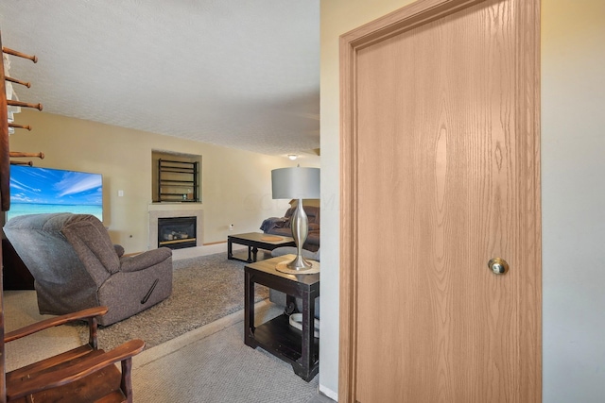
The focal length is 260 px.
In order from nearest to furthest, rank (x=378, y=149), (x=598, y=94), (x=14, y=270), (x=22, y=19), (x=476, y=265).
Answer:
(x=598, y=94)
(x=476, y=265)
(x=378, y=149)
(x=22, y=19)
(x=14, y=270)

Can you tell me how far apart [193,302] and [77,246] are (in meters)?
1.17

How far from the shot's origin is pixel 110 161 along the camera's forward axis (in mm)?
4504

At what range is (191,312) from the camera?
2.44m

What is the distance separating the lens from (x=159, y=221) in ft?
17.0

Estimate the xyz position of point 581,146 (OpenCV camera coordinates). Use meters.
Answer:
(0.90, -0.18, 0.83)

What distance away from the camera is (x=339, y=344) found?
136 centimetres

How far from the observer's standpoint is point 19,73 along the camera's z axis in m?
2.61

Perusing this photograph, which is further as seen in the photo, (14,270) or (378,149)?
(14,270)

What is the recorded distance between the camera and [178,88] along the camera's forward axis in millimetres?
2926

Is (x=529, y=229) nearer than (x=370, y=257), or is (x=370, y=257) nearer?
(x=529, y=229)

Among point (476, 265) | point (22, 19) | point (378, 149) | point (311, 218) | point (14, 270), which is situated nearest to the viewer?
point (476, 265)

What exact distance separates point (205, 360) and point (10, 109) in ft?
6.32

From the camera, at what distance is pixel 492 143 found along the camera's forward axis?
100cm

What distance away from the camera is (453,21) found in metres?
1.09

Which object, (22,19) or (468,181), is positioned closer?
(468,181)

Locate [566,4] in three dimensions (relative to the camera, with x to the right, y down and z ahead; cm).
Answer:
(88, -66, 85)

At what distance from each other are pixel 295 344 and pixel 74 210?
4.03 meters

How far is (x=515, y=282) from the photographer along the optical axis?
953 millimetres

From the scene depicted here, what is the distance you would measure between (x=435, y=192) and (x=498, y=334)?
598mm

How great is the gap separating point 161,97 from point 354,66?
9.27 feet

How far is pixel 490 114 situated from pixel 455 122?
0.39ft

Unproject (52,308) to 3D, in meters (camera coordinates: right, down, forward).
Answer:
(-2.23, 0.95, 2.29)
